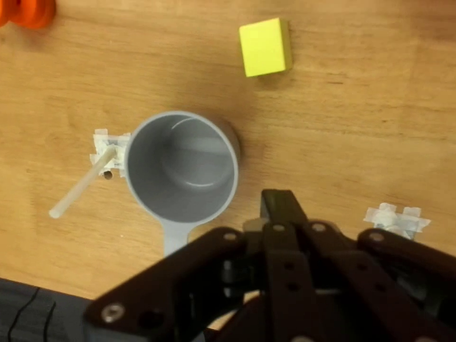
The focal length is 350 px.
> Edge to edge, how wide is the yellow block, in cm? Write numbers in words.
three centimetres
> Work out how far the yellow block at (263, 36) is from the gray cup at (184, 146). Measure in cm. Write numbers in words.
eleven centimetres
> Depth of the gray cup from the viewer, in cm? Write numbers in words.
thirty centimetres
